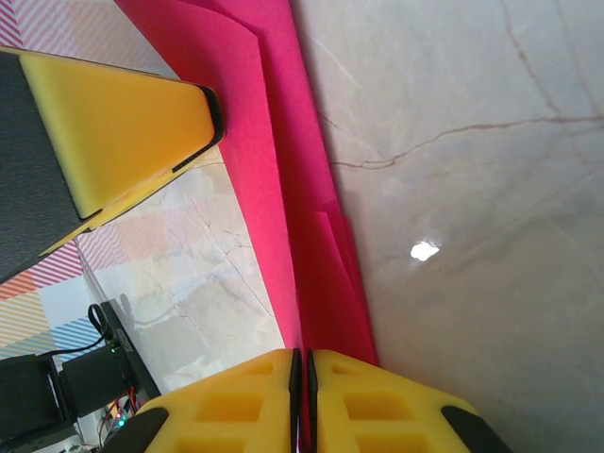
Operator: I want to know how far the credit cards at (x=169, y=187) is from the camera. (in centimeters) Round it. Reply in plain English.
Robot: I'd need a view that shows the credit cards, and this one doesn't.
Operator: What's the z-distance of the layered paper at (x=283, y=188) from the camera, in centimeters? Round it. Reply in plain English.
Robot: Depth: 9 cm.
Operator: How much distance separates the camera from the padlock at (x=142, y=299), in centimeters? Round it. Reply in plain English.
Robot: I'd need a view that shows the padlock, and this one doesn't.
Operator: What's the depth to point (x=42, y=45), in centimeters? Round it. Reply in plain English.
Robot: 35 cm, roughly.
